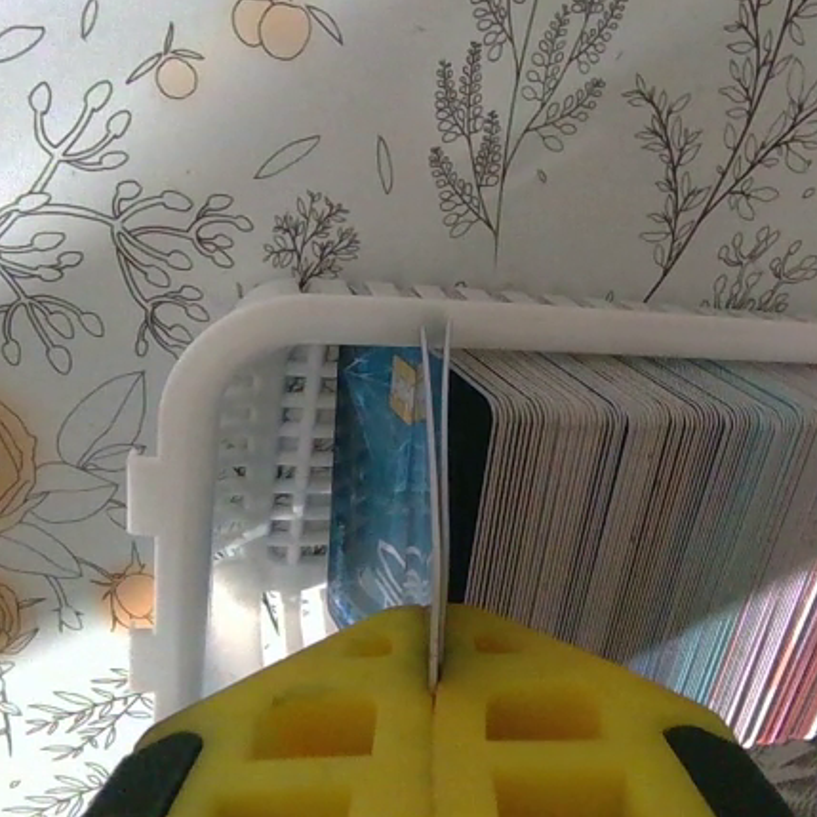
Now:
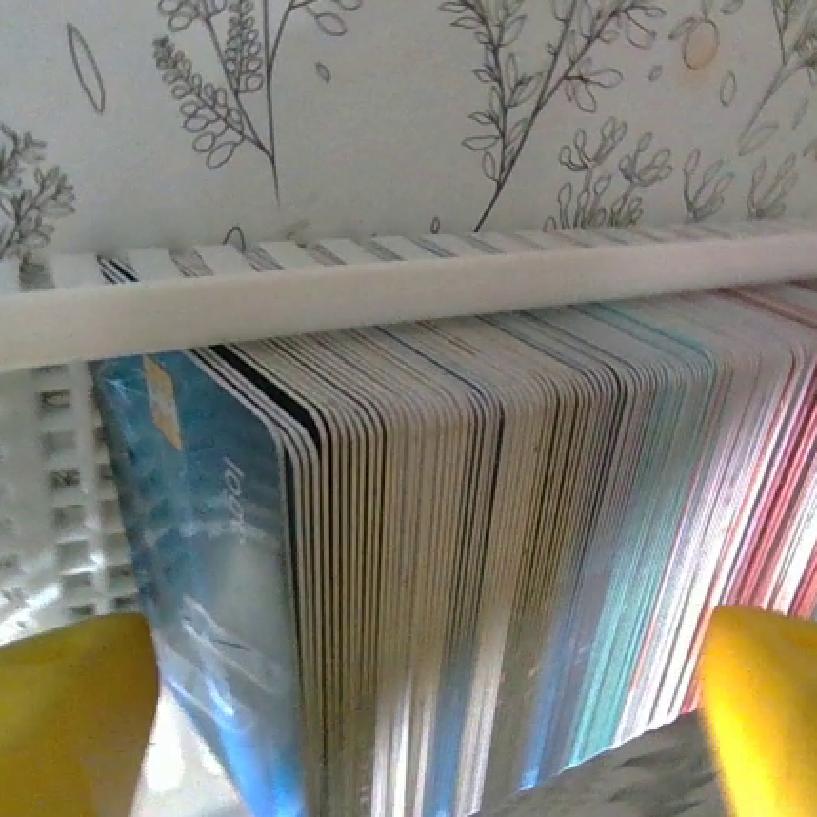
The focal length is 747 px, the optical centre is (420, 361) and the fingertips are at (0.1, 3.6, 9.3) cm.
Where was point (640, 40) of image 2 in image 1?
[797, 167]
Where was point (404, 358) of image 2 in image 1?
[563, 378]
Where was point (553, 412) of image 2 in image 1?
[665, 430]
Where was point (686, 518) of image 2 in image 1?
[772, 546]
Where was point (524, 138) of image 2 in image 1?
[690, 236]
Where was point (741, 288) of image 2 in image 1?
out of view
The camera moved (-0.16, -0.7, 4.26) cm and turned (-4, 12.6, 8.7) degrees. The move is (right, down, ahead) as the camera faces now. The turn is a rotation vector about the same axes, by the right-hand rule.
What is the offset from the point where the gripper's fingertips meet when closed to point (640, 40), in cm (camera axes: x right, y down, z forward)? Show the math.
Match in image 1: (797, 167)
Lens distortion: small
With the camera's turn undone = (797, 167) rotated by (4, -12.6, -8.7) degrees = (581, 87)
Shift in x = 581 - 640 = -59 px
Pixels from centre = 581 - 420 = 161 px
Depth = (focal length * move right - pixels from centre * move ahead) / shift = (747 * (-0.16) - 161 * 4.26) / (-59) = (-119.52 - 685.86) / (-59) = -805.38 / (-59) = 13.7 cm
Right of the camera = (x - centre x) * depth / focal length = (640 - 420) * 13.7 / 747 = 4.0 cm
Down from the camera = (y - centre y) * depth / focal length = (40 - 361) * 13.7 / 747 = -5.9 cm
Offset = (right, down, depth) - fingertips = (4.0, -5.9, 13.7) - (0.1, 3.6, 9.3) = (3.9, -9.5, 4.4) cm
Would closing now pinch that exact spot? no
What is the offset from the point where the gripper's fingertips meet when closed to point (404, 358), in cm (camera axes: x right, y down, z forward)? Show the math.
Match in image 1: (563, 378)
Lens distortion: small
With the camera's turn undone = (563, 378) rotated by (4, -12.6, -8.7) degrees = (395, 317)
Shift in y = 317 - 358 = -41 px
Pixels from centre = 317 - 361 = -44 px
Depth = (focal length * move down - pixels from centre * move ahead) / shift = (747 * (-0.7) - (-44) * 4.26) / (-41) = (-522.9 - (-187.44)) / (-41) = -335.46 / (-41) = 8.2 cm
Right of the camera = (x - centre x) * depth / focal length = (404 - 420) * 8.2 / 747 = -0.2 cm
Down from the camera = (y - centre y) * depth / focal length = (358 - 361) * 8.2 / 747 = 0.0 cm
Offset = (right, down, depth) - fingertips = (-0.2, 0.0, 8.2) - (0.1, 3.6, 9.3) = (-0.3, -3.6, -1.1) cm
Would closing now pinch that exact spot? no
